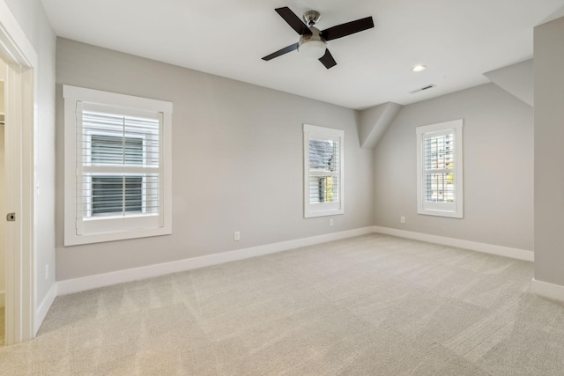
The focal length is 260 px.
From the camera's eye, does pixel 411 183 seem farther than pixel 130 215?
Yes

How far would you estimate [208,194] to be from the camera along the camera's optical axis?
3.64 meters

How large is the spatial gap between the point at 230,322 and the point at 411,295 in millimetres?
1840

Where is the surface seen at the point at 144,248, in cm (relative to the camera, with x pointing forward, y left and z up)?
(317, 168, -74)

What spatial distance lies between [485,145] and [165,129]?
4.84 m

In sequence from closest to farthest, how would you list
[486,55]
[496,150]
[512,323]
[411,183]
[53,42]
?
[512,323] < [53,42] < [486,55] < [496,150] < [411,183]

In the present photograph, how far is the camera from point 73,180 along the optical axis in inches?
109

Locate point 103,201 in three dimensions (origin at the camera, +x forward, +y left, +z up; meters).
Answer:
(2.98, 2.04, -0.15)

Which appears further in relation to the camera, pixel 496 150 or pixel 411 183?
pixel 411 183

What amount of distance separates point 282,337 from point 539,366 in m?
1.65

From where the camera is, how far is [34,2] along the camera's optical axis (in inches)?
81.0

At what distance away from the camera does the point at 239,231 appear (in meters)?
3.92

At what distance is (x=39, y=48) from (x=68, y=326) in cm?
229

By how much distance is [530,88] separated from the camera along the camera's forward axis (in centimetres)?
337

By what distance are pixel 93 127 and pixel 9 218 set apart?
1404 millimetres

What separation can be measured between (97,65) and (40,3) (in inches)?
28.3

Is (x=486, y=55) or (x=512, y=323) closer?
(x=512, y=323)

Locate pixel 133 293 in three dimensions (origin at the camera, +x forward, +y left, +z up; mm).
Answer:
(2734, 1559, -1111)

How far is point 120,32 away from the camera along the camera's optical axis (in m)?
2.66

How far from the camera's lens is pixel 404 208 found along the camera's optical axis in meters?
5.33

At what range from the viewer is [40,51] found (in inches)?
85.5

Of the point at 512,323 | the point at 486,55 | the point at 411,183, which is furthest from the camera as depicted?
the point at 411,183

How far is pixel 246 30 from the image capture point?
264 cm
